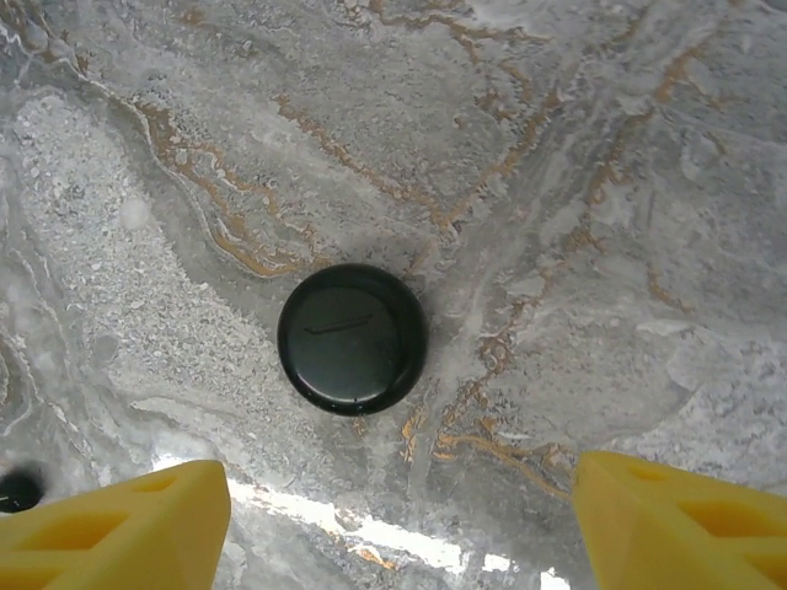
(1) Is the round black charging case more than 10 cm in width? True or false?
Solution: false
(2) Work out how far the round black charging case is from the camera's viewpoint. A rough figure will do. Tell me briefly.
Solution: The round black charging case lies at roughly 15 cm from the camera.
